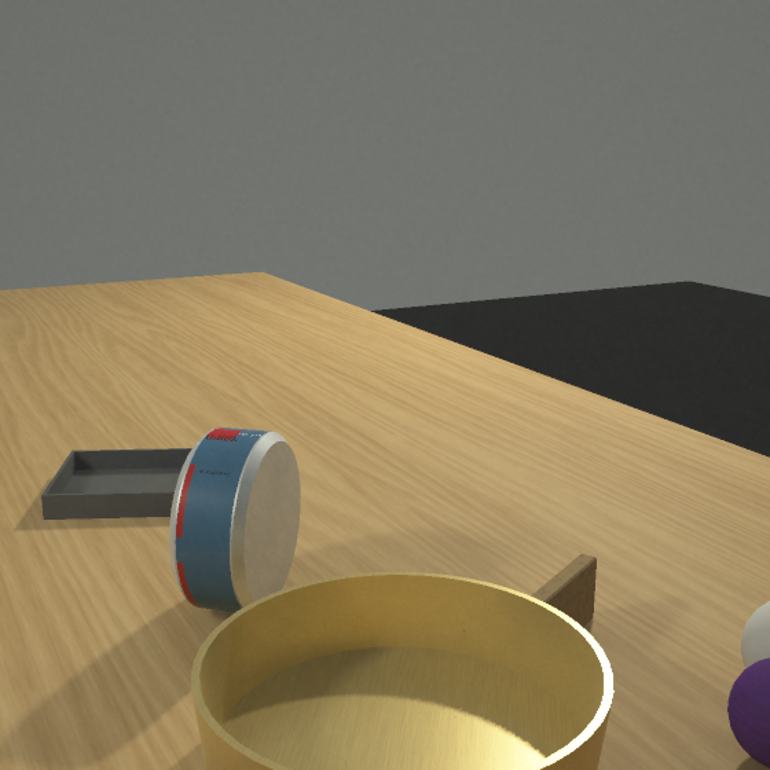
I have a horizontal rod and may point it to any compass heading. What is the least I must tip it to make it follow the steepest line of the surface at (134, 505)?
90°

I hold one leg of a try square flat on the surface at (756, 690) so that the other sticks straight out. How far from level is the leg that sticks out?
40°

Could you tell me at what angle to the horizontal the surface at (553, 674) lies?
83°

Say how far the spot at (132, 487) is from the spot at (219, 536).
21.5 cm

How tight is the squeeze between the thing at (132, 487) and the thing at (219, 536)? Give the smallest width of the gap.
7.2 cm

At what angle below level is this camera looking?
15°

